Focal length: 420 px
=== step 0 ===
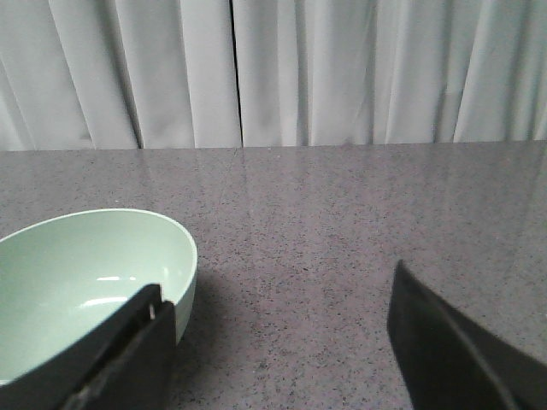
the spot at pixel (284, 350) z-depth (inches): 15.0
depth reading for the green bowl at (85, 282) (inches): 16.7
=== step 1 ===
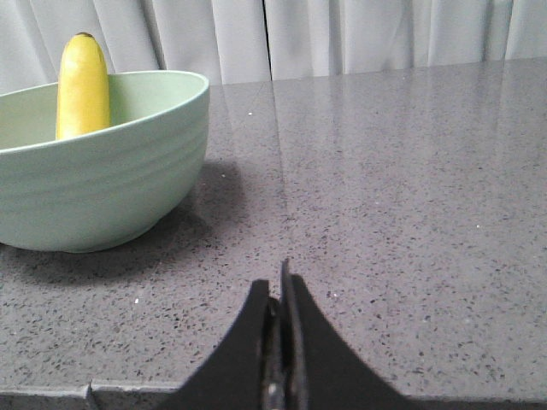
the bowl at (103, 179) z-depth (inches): 9.2
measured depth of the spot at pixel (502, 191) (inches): 12.4
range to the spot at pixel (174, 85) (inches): 14.3
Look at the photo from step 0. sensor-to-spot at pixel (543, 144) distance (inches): 29.6
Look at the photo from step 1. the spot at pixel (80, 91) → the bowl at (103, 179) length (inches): 5.7
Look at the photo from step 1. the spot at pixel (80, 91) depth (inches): 13.5
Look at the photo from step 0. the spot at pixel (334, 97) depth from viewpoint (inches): 29.2
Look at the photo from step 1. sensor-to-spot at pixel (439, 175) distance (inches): 13.7
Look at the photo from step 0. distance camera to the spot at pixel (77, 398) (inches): 2.6
